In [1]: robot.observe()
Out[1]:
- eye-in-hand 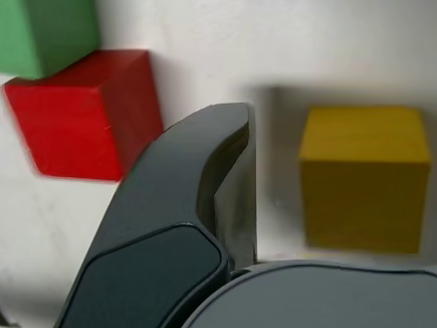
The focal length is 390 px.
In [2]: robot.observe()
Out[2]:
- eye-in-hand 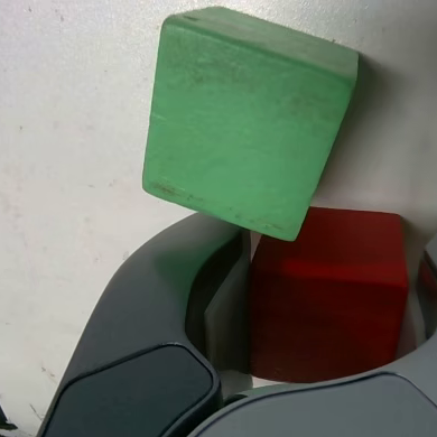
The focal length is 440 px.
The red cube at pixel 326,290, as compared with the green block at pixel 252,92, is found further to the right in the image.
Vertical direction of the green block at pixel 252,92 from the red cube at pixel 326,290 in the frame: up
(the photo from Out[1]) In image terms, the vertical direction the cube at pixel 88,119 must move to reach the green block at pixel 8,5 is up.
